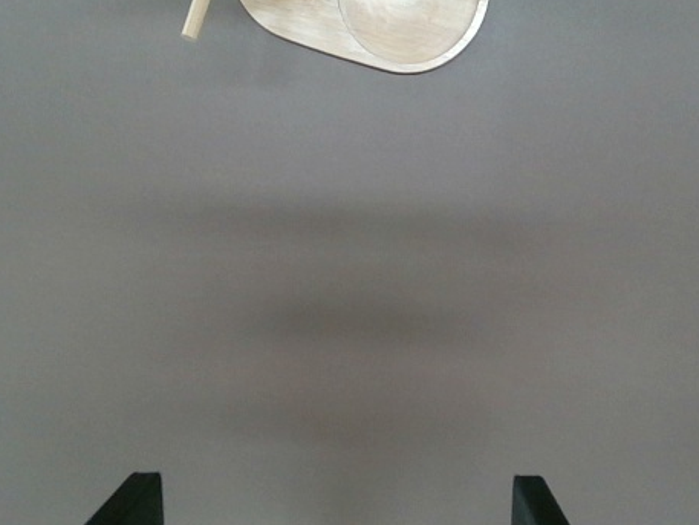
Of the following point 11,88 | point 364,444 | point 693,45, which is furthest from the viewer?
point 364,444

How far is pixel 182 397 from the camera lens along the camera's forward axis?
24.09 inches

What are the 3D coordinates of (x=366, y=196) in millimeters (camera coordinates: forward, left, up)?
(543, -16, 60)

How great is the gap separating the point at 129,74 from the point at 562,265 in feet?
1.404

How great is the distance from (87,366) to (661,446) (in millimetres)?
596

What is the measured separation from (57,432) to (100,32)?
1.319 feet

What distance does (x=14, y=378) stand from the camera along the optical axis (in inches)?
24.20

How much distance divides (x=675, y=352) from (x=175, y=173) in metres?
0.512

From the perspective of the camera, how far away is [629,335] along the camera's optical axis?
0.569m

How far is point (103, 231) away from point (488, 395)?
0.407 meters

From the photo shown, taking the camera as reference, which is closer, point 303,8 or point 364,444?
point 303,8

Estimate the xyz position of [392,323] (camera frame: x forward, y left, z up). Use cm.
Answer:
(57.7, -4.2, -6.0)

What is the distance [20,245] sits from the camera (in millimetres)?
573

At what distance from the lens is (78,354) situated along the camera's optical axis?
1.979ft

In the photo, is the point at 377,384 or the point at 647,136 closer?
the point at 647,136

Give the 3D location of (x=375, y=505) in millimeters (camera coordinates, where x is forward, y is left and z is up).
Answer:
(639, -29, -263)

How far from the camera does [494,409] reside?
0.598m

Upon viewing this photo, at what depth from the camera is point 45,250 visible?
0.573m

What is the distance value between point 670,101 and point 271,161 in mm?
357

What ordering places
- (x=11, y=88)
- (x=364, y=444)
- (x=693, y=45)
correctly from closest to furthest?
(x=693, y=45), (x=11, y=88), (x=364, y=444)

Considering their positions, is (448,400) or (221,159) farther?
(448,400)

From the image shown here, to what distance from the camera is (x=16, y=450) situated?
64.0 centimetres

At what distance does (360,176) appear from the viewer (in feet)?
1.766
